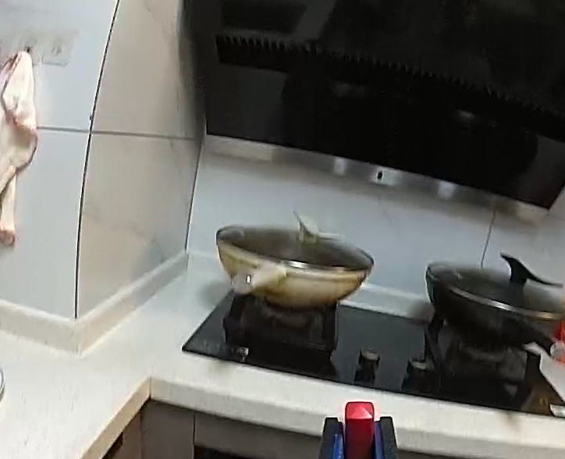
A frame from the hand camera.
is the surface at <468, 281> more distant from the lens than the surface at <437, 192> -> No.
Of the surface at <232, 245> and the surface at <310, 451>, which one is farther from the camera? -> The surface at <232, 245>.
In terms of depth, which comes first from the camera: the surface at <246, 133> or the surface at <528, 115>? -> The surface at <528, 115>.
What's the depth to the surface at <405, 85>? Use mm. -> 978 mm.
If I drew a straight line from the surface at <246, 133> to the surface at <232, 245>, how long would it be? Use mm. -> 376 mm.
